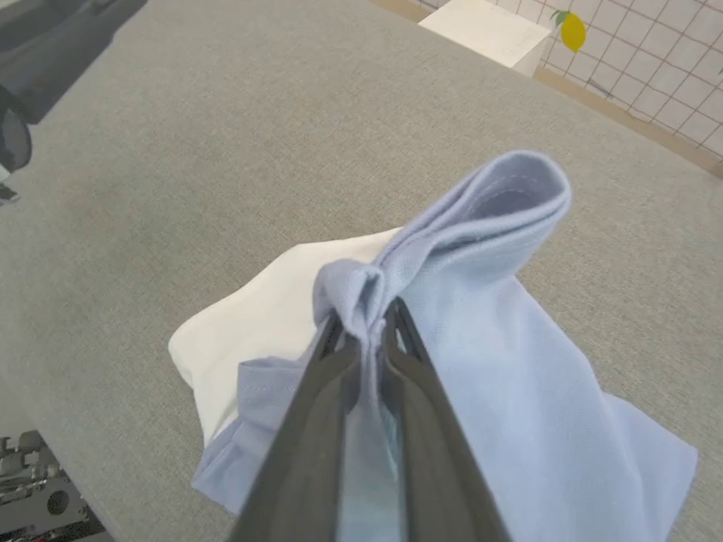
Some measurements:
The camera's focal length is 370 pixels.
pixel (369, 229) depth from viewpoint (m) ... 0.274
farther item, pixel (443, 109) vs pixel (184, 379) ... pixel (443, 109)
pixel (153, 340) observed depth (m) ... 0.248
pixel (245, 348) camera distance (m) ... 0.238
